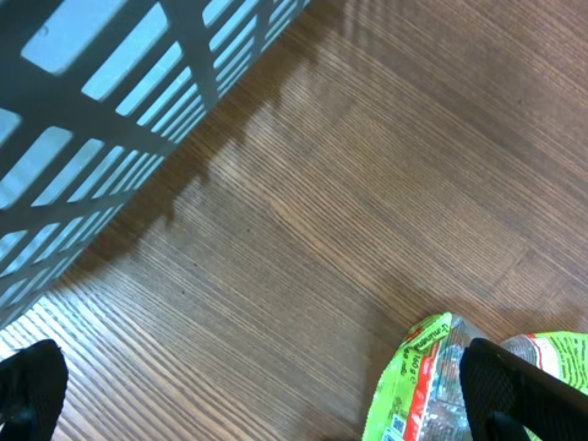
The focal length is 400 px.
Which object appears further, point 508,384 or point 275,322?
point 275,322

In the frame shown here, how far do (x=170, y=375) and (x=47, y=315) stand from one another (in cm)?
10.1

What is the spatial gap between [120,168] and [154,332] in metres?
0.155

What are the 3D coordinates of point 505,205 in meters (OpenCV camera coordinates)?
(0.152, -0.011, 0.296)

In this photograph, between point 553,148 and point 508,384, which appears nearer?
point 508,384

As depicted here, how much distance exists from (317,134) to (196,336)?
0.170 metres

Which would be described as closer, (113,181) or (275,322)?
(113,181)

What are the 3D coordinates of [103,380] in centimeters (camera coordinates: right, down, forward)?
(-14.0, 11.7, 28.1)

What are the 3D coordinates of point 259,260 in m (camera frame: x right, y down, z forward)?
(-0.026, 0.029, 0.285)

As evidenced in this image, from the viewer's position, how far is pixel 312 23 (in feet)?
0.930

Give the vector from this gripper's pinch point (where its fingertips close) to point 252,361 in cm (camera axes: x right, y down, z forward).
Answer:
(-2.2, 6.9, 19.2)

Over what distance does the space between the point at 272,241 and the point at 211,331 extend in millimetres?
79

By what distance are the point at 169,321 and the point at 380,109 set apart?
0.215m

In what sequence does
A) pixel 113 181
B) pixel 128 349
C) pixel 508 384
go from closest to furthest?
1. pixel 508 384
2. pixel 113 181
3. pixel 128 349

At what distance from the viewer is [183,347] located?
28.4cm

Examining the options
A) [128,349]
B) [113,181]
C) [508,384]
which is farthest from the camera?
[128,349]

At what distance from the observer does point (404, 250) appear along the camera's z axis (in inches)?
11.51

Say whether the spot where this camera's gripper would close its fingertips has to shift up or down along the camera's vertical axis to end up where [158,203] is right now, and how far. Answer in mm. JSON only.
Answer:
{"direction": "up", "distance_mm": 46}

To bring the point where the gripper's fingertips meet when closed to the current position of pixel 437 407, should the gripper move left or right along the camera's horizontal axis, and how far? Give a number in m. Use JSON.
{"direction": "right", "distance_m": 0.100}

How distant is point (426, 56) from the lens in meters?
0.289

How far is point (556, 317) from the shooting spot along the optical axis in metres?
0.302

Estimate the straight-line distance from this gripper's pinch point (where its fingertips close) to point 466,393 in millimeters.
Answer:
49

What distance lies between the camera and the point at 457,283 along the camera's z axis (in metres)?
0.296

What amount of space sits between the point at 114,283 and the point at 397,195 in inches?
8.41

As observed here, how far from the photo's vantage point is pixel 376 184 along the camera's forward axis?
0.950ft

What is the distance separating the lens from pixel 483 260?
0.297 meters

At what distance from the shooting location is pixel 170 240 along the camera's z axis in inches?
11.05
